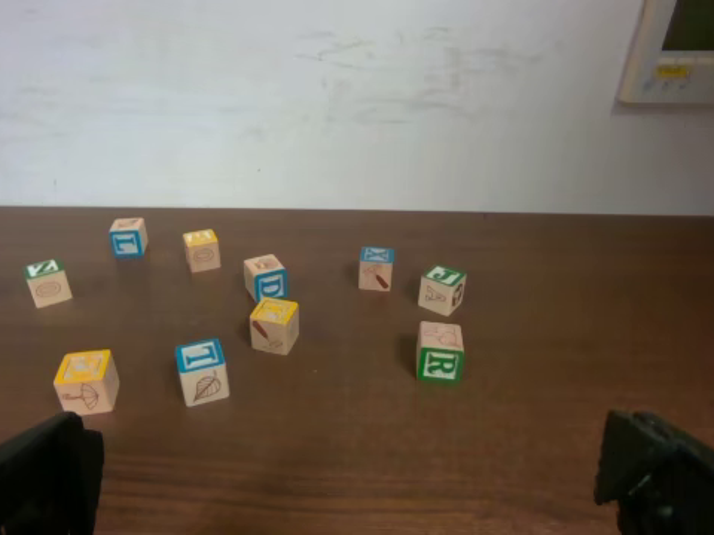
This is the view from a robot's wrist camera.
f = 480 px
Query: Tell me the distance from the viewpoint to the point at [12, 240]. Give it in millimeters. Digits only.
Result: 526
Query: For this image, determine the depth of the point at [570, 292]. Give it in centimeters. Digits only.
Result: 47.9
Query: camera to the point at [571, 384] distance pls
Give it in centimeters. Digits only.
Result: 36.6
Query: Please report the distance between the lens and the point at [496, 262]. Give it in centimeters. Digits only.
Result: 52.7
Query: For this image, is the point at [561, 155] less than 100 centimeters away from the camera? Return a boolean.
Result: true
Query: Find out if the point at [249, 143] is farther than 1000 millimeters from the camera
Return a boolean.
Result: false
